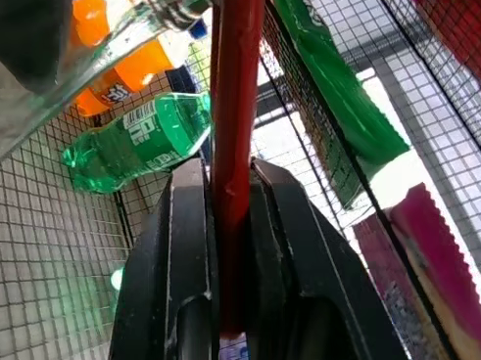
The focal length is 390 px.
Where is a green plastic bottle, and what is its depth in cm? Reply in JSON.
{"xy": [161, 133], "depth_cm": 31.9}
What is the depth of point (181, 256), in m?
0.06
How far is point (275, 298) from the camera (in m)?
0.06
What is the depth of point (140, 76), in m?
0.38
